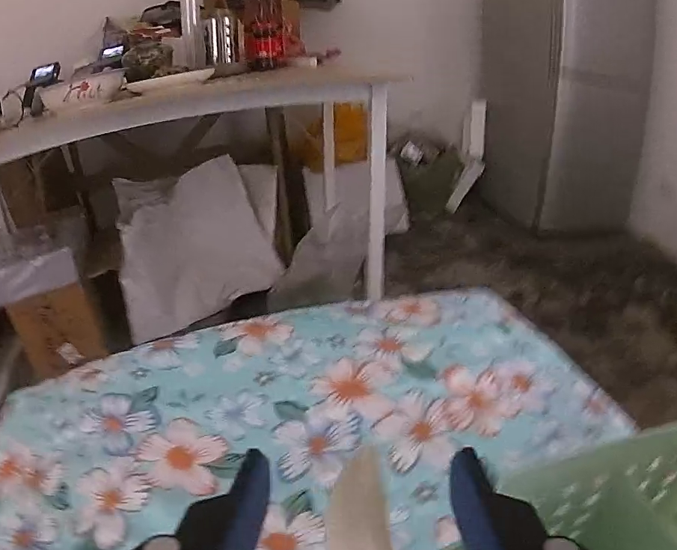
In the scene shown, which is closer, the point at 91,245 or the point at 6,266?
the point at 6,266

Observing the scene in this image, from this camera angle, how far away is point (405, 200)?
1845 mm

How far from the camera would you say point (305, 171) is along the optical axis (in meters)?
1.650

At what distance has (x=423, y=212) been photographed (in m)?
1.938

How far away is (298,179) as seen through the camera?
1637 mm

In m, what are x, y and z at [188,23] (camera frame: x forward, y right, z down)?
(1.075, -0.402, -0.696)

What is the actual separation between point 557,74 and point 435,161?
0.626 metres

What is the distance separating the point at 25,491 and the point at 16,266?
834 millimetres

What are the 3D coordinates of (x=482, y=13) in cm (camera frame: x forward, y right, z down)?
(185.4, 64.6, -125.8)

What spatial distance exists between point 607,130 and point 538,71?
1.290 feet

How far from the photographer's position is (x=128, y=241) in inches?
43.52

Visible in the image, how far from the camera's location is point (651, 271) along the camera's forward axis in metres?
1.647

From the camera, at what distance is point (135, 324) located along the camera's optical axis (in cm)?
121.3

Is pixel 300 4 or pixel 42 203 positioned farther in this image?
pixel 300 4

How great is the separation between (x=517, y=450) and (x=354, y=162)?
59.13 inches

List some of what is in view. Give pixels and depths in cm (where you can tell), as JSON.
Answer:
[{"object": "white ladle", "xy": [366, 540]}, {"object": "floral tablecloth", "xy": [205, 417], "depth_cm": 33.5}, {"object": "pale green slotted caddy", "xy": [639, 521]}]

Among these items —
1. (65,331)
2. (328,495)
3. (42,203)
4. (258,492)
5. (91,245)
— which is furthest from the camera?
(42,203)

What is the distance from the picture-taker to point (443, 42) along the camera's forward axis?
1.895m
